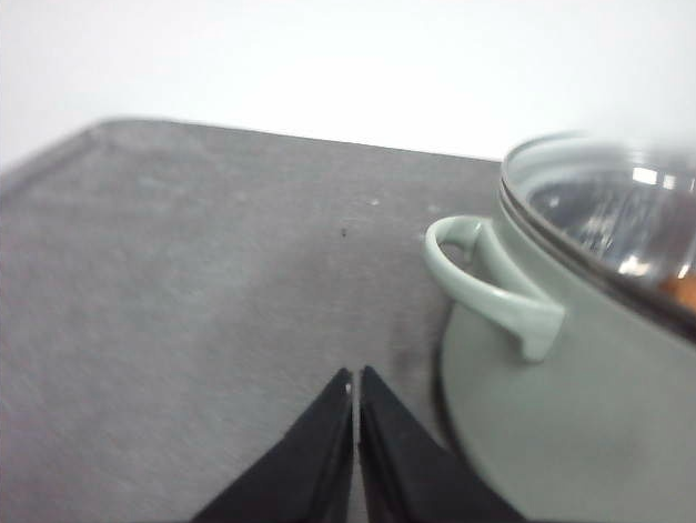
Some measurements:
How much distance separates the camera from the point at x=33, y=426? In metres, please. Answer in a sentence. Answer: The distance between the lens and the point at x=33, y=426 is 0.263 metres.
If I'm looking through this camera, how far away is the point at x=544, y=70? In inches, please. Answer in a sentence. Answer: The point at x=544, y=70 has a depth from the camera of 26.7 inches.
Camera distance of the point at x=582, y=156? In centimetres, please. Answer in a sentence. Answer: The camera is separated from the point at x=582, y=156 by 30.3 centimetres.
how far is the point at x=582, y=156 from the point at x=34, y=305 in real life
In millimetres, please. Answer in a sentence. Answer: Going straight from the point at x=34, y=305 to the point at x=582, y=156 covers 366 millimetres.
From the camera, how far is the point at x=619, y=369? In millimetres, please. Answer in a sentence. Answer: The point at x=619, y=369 has a depth from the camera of 162 millimetres.
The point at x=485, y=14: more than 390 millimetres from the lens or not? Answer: Yes.
